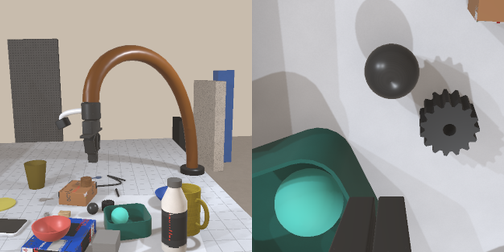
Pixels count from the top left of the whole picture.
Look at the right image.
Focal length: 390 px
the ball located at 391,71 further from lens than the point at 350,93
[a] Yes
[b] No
b
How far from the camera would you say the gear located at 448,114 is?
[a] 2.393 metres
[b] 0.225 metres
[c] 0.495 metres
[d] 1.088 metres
b
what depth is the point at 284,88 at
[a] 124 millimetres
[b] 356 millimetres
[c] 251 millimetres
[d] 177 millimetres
c
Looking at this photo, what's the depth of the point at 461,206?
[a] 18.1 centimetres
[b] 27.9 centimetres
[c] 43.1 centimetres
b
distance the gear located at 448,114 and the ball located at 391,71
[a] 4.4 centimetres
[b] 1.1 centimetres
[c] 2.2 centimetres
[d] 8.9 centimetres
a
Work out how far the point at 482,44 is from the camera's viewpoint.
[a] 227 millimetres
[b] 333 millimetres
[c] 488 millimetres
a
